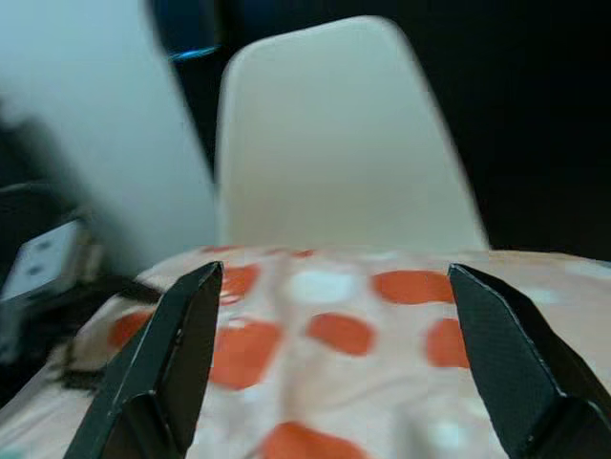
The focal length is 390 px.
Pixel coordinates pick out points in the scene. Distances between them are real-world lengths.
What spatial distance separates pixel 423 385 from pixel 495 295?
160 mm

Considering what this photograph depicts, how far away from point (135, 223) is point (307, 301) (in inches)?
27.72

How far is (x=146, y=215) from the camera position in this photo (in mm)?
879

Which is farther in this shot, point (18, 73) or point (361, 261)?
point (18, 73)

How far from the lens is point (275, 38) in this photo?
1.607 feet

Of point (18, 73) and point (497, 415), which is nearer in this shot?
point (497, 415)

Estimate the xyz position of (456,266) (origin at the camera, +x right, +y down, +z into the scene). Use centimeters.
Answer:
(4.2, 1.2, 10.8)

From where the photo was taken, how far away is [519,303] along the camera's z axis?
83 mm

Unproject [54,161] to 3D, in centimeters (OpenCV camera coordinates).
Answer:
(-54.9, -13.7, 85.0)

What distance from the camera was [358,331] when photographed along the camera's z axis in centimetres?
27.2

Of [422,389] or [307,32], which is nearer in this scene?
[422,389]

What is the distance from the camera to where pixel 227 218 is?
533 mm

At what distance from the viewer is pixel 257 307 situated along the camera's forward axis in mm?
310

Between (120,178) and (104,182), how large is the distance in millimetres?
43

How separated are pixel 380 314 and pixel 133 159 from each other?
0.725 metres

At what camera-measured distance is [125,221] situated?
0.893 m

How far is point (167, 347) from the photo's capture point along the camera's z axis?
72mm

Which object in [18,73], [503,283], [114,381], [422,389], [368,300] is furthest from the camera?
[18,73]

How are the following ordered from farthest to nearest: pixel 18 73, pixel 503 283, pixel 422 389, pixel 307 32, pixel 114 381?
pixel 18 73
pixel 307 32
pixel 422 389
pixel 503 283
pixel 114 381

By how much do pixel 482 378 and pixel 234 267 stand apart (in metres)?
0.299

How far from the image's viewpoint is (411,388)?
0.222 metres

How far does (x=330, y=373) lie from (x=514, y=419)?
0.174 m

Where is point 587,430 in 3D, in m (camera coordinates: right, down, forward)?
(0.050, 0.037, 0.069)
